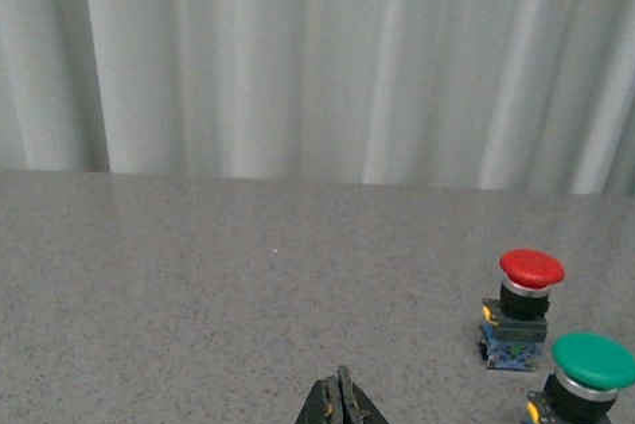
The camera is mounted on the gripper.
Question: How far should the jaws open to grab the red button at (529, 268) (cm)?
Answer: 3.6 centimetres.

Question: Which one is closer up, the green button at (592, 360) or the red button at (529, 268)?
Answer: The green button.

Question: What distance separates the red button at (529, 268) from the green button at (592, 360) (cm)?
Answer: 8.6 centimetres.

